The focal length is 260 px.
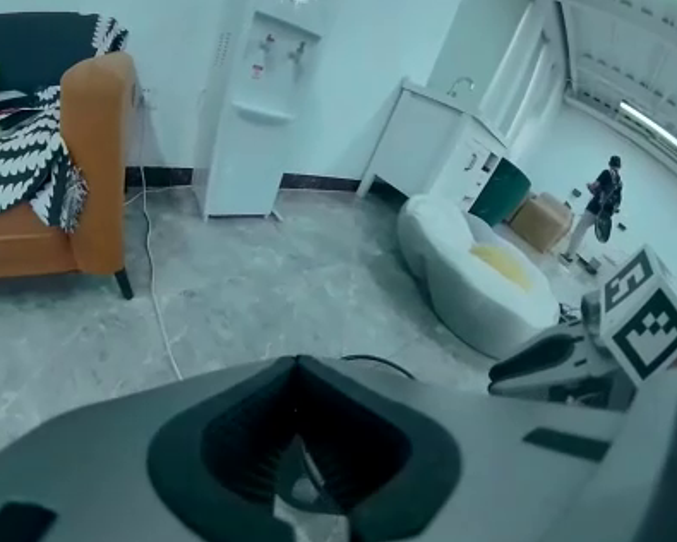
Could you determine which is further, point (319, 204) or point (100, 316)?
point (319, 204)

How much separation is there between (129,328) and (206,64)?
92.0 cm

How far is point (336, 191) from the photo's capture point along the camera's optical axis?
1615mm

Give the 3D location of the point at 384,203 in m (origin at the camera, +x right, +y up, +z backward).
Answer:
(0.341, 0.480, -1.823)

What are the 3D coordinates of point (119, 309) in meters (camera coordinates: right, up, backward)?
(-0.525, -0.114, -0.497)

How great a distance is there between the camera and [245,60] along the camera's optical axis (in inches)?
22.69

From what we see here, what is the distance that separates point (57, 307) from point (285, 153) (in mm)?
865

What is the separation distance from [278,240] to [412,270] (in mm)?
595

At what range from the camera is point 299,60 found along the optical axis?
0.655 metres

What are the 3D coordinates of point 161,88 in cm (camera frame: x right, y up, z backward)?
(-61.4, 64.3, -63.8)

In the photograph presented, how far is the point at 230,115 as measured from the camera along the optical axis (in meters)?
0.655

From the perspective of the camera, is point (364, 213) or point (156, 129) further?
point (364, 213)

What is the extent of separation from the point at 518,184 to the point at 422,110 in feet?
4.854

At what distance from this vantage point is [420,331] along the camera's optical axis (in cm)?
93.4

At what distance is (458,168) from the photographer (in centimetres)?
143.0

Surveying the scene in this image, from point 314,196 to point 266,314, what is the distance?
35.73 inches

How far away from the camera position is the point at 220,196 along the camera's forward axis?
0.843 meters

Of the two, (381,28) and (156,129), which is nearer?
(156,129)

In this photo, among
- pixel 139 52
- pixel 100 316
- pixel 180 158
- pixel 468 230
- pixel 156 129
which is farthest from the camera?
pixel 468 230

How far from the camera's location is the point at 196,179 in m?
0.899

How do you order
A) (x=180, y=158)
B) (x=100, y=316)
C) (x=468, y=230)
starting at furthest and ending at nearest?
(x=468, y=230), (x=180, y=158), (x=100, y=316)

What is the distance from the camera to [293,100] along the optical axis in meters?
0.756

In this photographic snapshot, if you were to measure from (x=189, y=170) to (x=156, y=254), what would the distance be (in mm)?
483
